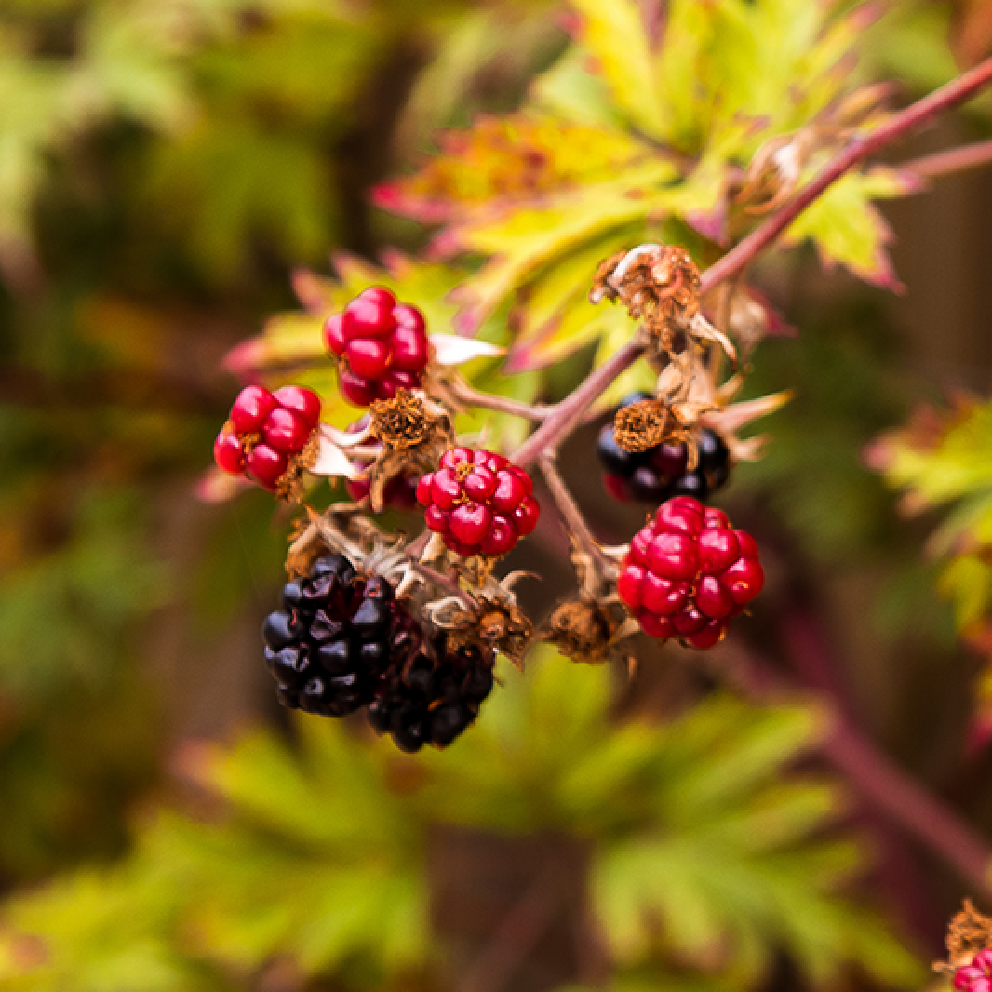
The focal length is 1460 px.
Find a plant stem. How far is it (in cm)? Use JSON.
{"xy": [576, 404], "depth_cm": 17.2}
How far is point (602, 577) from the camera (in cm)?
17.5
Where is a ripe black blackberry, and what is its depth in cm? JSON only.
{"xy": [335, 637], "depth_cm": 16.3}
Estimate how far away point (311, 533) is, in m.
0.170
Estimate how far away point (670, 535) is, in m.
0.161
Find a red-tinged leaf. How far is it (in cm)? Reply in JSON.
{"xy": [510, 166], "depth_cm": 23.9}
